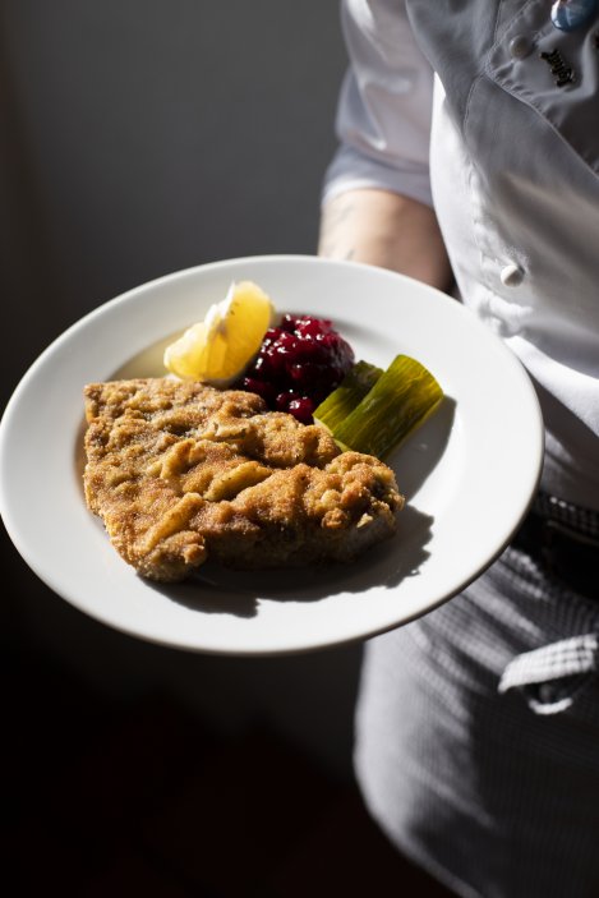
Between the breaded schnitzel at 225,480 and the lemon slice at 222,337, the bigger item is the breaded schnitzel.
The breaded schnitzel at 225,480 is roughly 92 mm across.
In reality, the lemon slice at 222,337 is 32 mm wide.
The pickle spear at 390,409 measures 29 mm across.
